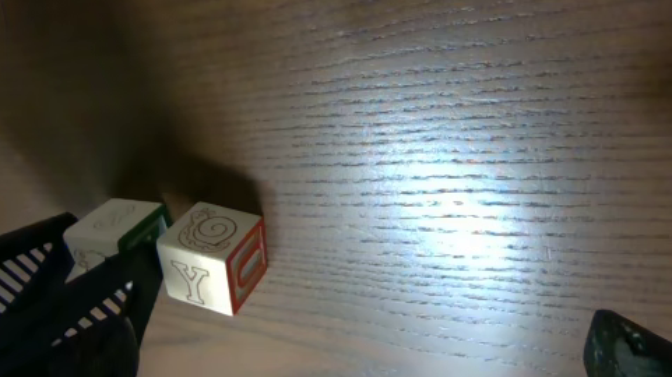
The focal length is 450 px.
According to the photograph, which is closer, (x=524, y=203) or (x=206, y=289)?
(x=524, y=203)

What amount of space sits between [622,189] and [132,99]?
17.4 cm

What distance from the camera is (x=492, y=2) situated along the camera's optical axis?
0.117 m

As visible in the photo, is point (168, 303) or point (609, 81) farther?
point (168, 303)

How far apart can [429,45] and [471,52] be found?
1.2 cm

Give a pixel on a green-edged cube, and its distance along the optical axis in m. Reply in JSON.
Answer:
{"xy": [116, 228], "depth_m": 0.188}

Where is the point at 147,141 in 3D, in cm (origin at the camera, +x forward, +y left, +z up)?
(18.7, 7.7, 1.9)

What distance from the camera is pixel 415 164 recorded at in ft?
0.484

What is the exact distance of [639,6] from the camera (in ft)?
0.344

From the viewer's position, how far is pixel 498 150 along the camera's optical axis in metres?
0.136

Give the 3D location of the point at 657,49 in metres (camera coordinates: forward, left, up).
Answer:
(0.108, -0.079, 0.034)

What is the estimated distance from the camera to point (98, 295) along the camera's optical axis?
0.512 ft

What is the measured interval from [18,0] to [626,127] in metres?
0.213

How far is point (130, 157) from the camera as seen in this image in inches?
7.69

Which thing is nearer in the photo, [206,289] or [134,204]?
[206,289]

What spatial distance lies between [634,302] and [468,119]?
8.3 cm

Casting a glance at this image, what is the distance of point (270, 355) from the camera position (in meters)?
0.233

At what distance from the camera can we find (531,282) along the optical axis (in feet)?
0.508
